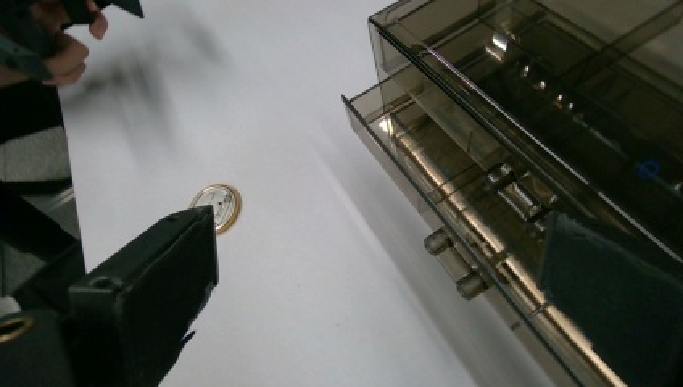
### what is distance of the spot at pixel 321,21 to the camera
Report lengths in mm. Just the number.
357

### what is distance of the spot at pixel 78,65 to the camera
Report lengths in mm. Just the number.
346

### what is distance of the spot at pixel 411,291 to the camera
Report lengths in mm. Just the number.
214

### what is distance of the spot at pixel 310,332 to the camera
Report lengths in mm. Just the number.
218

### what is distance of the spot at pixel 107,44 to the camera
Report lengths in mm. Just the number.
442

